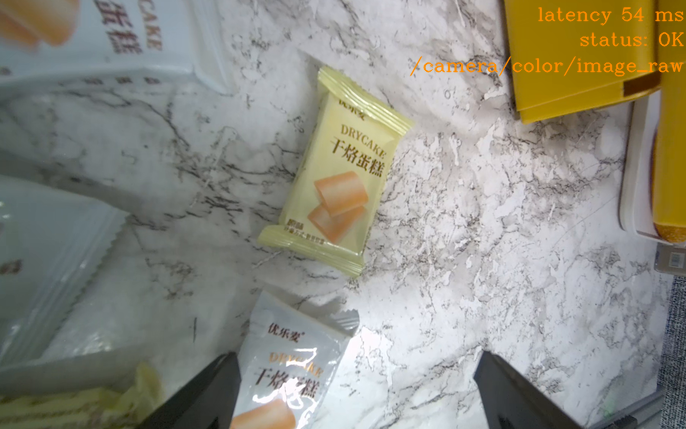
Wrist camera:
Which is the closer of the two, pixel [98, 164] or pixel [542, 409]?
Going with pixel [542, 409].

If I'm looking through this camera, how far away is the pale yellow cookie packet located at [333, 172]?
Estimated at 4.6 inches.

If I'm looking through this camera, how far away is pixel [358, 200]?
Depth: 4.9 inches.

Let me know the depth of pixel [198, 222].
The depth is 4.2 inches.

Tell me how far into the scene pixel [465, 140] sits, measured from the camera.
That's 6.9 inches.

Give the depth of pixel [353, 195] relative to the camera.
Estimated at 4.8 inches.

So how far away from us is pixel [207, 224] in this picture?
Somewhere near 4.3 inches.

